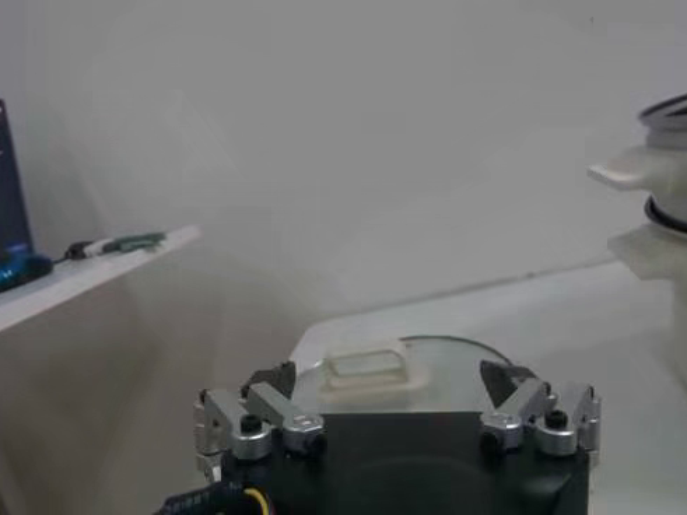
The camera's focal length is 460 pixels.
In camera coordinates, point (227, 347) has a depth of 808 mm.
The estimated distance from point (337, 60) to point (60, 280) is 441 mm.
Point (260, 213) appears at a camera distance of 729 mm.
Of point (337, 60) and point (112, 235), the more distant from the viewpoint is point (112, 235).
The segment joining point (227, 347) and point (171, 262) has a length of 174 mm.
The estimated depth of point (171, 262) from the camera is 785 mm.
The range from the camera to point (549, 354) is 459 mm.
